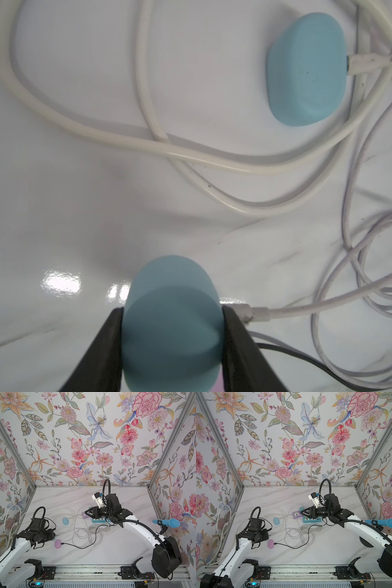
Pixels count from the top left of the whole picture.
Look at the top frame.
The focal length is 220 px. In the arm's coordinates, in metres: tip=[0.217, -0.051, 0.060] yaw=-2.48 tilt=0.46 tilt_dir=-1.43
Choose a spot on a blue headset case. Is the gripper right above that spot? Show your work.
Blue headset case: pixel (170, 335)
Spot straight below the gripper: (174, 321)
Gap right in the picture ≈ -0.006 m
Gap up in the picture ≈ 0.009 m, ignoring height (the point only appears below the landing spot because of the viewpoint)
Picture right, in the arm's axes = (cos(yaw), sin(yaw)) = (cos(-2.48), sin(-2.48)) = (-0.789, -0.614)
Picture up, in the arm's axes = (-sin(yaw), cos(yaw)) = (0.614, -0.789)
Move = gap right × picture right + gap up × picture up = -0.006 × (-0.789, -0.614) + 0.009 × (0.614, -0.789) = (0.010, -0.003) m
Target = tip + move = (0.217, -0.051) + (0.010, -0.003) = (0.227, -0.054) m
Distance to move = √(0.010² + (-0.003)²) = 0.010 m
Lined up (within 0.02 m)? 0.010 < 0.02, so yes
